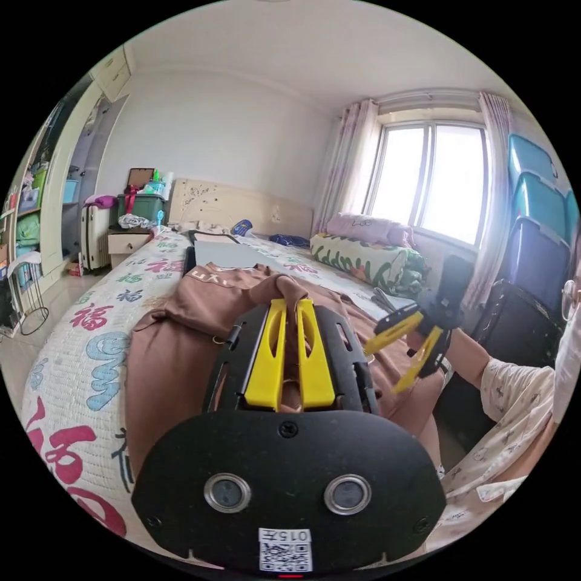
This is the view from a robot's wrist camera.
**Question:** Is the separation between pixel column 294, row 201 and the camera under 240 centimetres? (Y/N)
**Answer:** N.

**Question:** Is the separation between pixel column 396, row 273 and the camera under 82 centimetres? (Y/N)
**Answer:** N.

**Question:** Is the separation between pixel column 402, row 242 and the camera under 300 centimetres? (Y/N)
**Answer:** Y.

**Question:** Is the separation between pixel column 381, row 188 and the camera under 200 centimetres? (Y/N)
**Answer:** N.

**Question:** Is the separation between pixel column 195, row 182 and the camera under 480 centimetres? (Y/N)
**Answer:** Y.

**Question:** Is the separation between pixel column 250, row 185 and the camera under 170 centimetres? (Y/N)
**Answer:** N.

